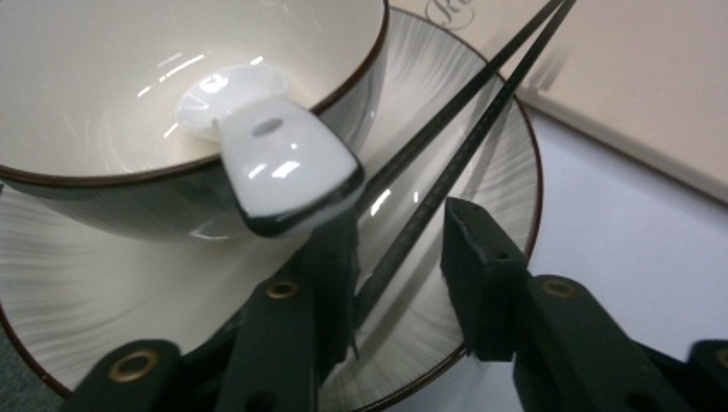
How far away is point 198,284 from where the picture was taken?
0.131m

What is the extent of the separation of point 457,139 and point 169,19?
0.120m

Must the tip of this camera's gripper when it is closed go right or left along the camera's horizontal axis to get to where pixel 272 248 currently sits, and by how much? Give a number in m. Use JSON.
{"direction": "left", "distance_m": 0.044}

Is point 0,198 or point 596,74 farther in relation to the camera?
point 596,74

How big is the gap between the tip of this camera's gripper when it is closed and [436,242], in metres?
0.026

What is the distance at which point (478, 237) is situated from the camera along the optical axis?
3.11 inches

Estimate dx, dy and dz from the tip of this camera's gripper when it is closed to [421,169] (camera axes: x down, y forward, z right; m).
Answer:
(-0.023, 0.041, 0.014)

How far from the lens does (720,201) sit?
0.509 ft

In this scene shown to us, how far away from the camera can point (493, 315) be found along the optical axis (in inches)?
2.90

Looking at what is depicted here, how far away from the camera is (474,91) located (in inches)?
6.05

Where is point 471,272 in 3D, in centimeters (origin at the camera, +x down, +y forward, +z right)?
(1.4, 7.8, 2.2)

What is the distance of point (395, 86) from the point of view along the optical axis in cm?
17.5

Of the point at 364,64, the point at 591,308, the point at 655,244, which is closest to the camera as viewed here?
the point at 591,308

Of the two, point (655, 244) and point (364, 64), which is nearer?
point (364, 64)

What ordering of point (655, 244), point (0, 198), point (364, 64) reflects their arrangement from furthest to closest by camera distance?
point (655, 244) > point (0, 198) > point (364, 64)

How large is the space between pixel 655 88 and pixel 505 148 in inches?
4.52

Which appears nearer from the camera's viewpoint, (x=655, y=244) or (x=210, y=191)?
(x=210, y=191)

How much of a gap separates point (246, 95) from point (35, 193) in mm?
80

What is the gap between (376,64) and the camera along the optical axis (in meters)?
0.091

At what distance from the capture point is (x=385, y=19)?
97 mm

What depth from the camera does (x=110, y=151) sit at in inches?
4.87

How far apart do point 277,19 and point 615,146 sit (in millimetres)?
155

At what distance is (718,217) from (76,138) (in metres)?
0.240

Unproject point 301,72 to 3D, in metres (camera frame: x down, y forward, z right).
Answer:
(-0.052, 0.145, -0.025)

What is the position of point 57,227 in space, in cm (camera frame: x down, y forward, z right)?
(0.7, 13.1, -10.8)

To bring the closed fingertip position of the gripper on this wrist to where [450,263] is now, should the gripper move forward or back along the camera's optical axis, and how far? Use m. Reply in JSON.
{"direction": "back", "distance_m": 0.024}

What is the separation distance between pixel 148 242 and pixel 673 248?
0.202m
